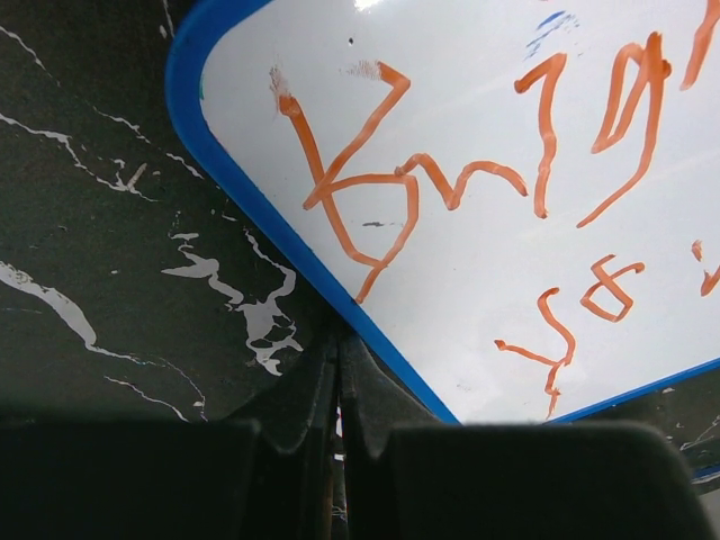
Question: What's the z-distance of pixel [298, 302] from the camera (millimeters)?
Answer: Approx. 136 mm

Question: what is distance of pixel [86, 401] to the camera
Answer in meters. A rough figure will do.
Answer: Approx. 0.15 m

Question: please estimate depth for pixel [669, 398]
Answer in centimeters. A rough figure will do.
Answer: Approx. 23 cm

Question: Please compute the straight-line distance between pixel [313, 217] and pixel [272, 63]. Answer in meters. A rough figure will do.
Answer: Approx. 0.04 m

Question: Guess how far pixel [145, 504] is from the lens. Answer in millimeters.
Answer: Approx. 29 mm

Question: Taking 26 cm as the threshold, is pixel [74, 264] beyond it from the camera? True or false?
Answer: False

